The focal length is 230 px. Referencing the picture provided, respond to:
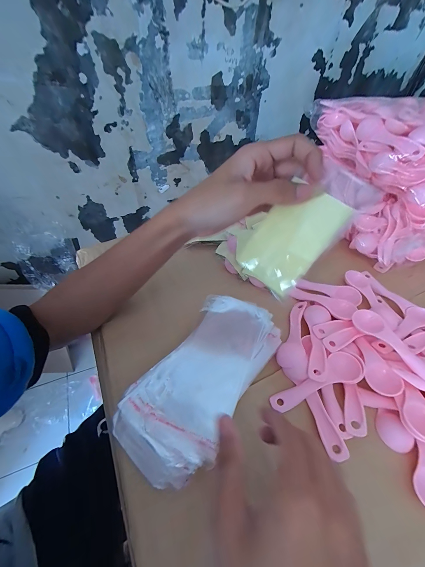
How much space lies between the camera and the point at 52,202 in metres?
0.787

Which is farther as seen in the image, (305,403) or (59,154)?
(59,154)

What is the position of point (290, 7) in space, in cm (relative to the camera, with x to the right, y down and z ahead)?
(21.7, -76.7, 64.6)

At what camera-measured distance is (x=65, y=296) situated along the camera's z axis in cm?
27.8

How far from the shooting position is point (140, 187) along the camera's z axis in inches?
34.43

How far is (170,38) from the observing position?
60.0cm

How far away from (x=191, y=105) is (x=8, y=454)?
1.351 metres

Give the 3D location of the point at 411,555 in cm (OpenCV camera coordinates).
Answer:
(17.0, 23.2, 19.9)

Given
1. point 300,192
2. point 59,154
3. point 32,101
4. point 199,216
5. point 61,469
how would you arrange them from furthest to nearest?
point 59,154 → point 32,101 → point 61,469 → point 199,216 → point 300,192

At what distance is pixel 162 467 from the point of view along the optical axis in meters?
0.217

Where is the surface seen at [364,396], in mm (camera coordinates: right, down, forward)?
(175, 130, 267)

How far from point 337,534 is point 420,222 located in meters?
0.406

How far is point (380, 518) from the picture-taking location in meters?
0.212

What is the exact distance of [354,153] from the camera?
15.37 inches

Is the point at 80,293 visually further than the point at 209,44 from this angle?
No

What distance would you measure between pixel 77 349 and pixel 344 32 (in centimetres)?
159.2

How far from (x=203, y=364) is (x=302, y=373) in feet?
0.378

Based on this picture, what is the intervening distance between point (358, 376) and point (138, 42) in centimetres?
87.1

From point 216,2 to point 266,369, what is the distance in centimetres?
86.3

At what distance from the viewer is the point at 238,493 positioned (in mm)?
151

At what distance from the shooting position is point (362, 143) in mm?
379

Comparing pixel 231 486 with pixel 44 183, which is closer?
pixel 231 486

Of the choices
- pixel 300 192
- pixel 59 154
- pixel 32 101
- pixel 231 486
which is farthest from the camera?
pixel 59 154
